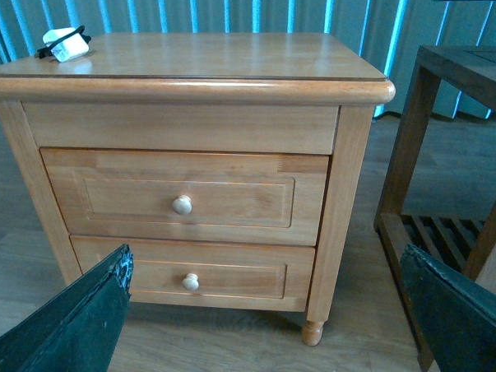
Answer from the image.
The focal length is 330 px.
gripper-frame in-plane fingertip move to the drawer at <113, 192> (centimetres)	left: 17.3 and down: 17.0
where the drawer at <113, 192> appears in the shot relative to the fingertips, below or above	above
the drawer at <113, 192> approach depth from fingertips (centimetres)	29.8
